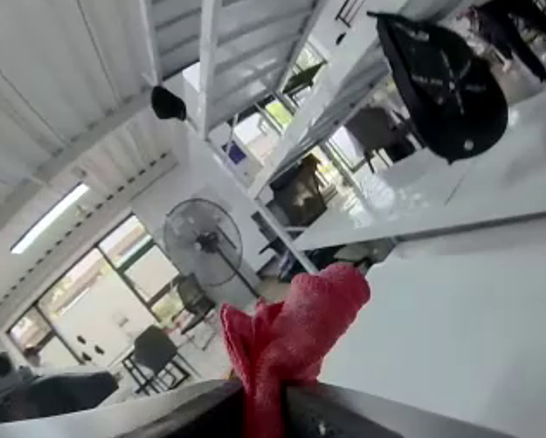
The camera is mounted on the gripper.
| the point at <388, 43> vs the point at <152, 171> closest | point at <388, 43> |
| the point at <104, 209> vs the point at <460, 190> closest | point at <460, 190> |
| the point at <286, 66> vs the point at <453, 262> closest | point at <453, 262> |
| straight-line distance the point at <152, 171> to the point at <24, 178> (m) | 2.3 |
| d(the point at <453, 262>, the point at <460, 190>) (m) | 0.3 |
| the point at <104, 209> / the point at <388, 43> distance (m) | 4.9 |
